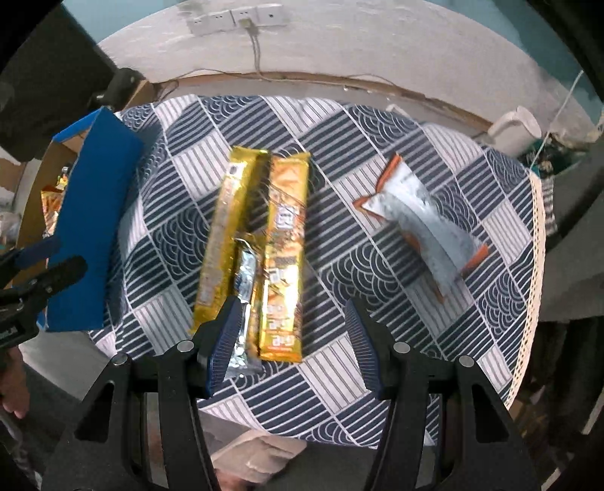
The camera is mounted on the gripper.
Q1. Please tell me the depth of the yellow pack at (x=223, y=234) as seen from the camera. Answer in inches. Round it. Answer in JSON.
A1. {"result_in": 9}

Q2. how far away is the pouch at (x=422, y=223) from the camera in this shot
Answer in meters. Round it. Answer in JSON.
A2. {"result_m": 0.19}

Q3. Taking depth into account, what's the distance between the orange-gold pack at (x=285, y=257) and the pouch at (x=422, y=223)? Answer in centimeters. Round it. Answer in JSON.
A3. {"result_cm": 14}

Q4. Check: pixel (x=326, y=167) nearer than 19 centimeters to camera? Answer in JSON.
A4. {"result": false}

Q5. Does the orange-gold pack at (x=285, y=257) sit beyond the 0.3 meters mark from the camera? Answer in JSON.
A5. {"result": false}

